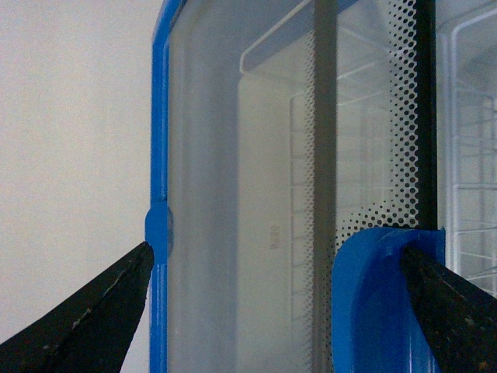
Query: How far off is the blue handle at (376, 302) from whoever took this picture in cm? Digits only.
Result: 9.5
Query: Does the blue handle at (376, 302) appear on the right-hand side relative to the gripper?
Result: Yes
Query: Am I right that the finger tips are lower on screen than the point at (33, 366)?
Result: No
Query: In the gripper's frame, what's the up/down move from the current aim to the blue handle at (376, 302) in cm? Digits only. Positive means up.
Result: -0.8
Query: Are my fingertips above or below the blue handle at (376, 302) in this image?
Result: Above
